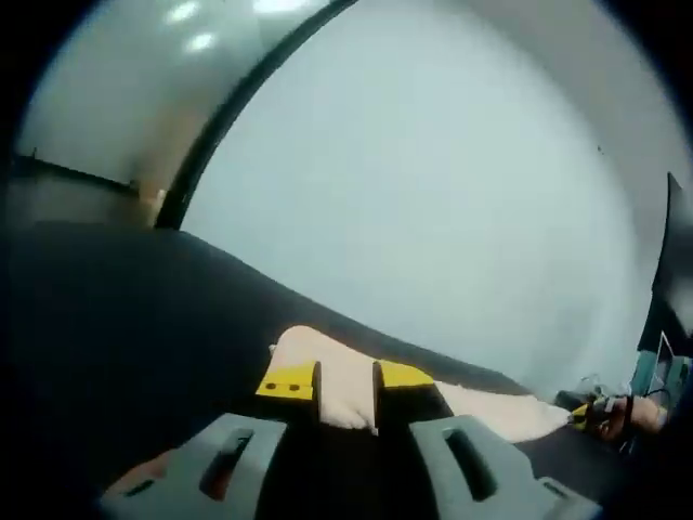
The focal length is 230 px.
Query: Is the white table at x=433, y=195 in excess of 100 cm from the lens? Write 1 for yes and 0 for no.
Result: 0
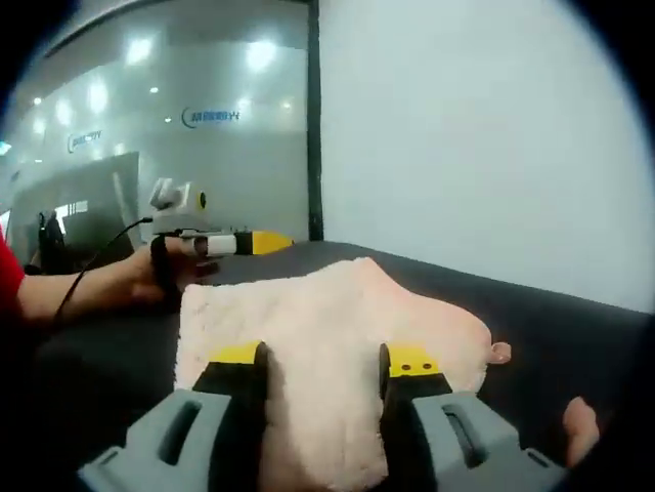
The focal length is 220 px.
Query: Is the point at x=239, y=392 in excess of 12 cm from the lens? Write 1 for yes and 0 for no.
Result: 0
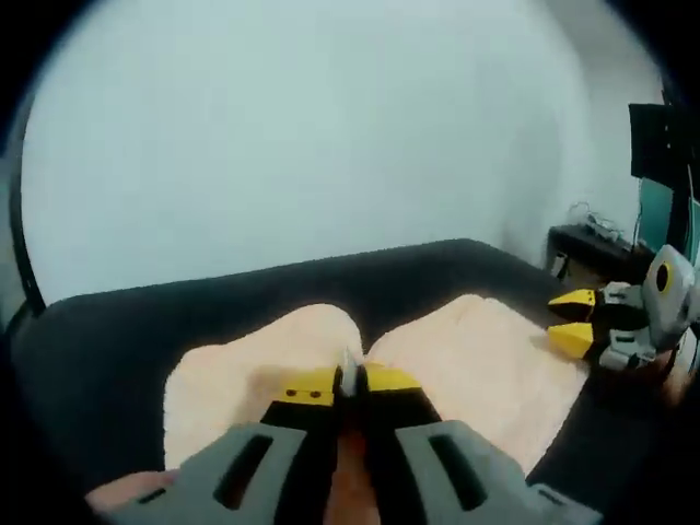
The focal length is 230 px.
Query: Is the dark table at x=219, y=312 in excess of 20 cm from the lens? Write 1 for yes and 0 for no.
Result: 1
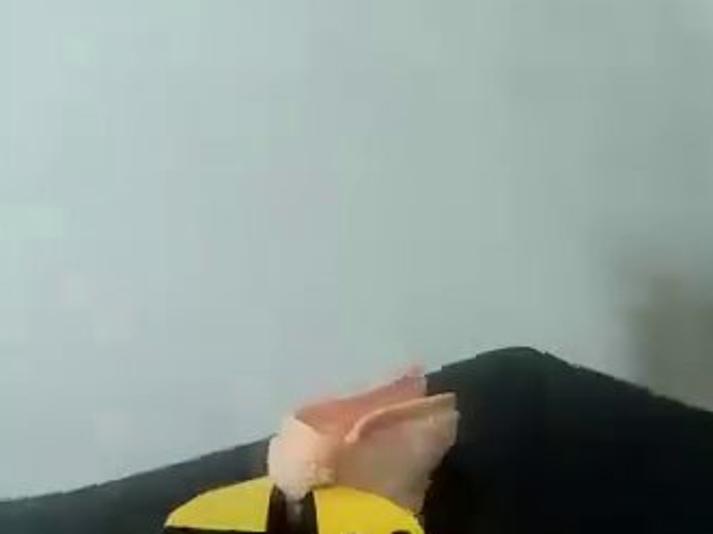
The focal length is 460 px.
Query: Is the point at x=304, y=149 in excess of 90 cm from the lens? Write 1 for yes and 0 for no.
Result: 0
